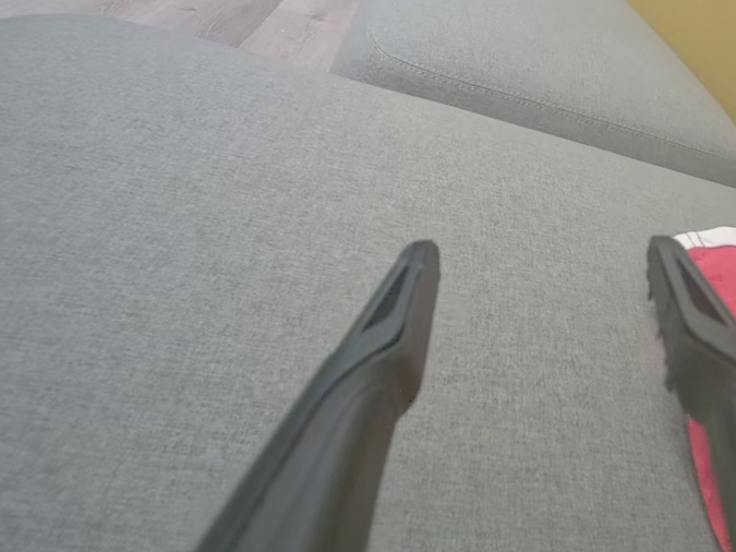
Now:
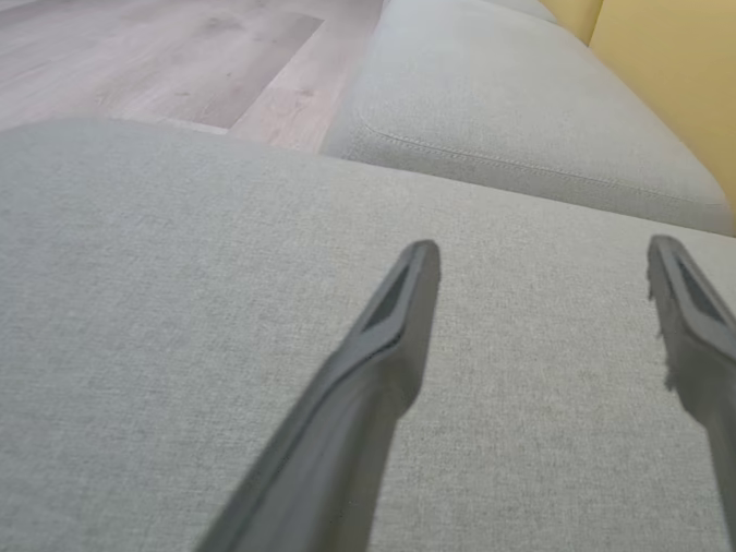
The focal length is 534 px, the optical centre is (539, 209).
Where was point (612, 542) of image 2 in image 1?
[637, 514]
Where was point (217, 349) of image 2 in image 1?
[206, 271]
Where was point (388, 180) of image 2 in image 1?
[403, 104]
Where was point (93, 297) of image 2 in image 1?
[68, 204]
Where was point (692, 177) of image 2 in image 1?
[720, 131]
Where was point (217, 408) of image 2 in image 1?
[203, 337]
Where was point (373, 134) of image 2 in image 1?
[387, 58]
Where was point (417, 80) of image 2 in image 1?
[435, 4]
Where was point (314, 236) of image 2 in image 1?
[320, 156]
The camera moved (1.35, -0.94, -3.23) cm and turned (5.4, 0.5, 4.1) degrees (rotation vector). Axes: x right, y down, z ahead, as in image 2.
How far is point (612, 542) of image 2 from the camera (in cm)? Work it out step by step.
Same point in image 1: (637, 514)
Lens distortion: small
Corrected for the turn = (637, 514) rotated by (-5.4, -0.5, -4.1) degrees = (663, 576)
Shift in x = 663 - 612 = 51 px
Pixels from centre = 663 - 539 = 124 px
Depth = (focal length × move right - pixels from centre × move ahead) / shift = (534 × 1.35 - 124 × (-3.23)) / 51 = (720.9 - (-400.52)) / 51 = 1121.42 / 51 = 22.0 cm
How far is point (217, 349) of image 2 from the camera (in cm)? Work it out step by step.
Same point in image 1: (206, 271)
Lens distortion: small
Corrected for the turn = (206, 271) rotated by (-5.4, -0.5, -4.1) degrees = (201, 348)
Shift in x = 201 - 217 = -16 px
Pixels from centre = 201 - 539 = -338 px
Depth = (focal length × move right - pixels from centre × move ahead) / shift = (534 × 1.35 - (-338) × (-3.23)) / (-16) = (720.9 - 1091.74) / (-16) = -370.84 / (-16) = 23.2 cm
